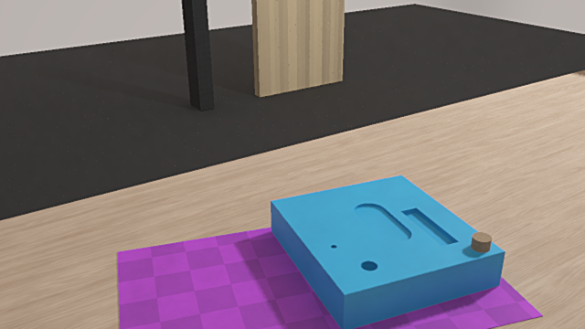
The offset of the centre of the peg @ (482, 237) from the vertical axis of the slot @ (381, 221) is 11 cm.
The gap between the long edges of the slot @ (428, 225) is 2 cm.
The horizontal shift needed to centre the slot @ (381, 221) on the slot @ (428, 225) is 5 cm.
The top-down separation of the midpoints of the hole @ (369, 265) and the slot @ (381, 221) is 9 cm.
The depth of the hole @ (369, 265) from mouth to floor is 1 cm.
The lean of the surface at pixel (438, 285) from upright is 0 deg.
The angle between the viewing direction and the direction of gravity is 65 deg.
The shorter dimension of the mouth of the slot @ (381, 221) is 4 cm.
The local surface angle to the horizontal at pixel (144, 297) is 0 deg.
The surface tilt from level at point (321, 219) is 0 deg.
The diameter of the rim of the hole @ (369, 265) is 2 cm.
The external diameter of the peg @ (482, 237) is 2 cm.
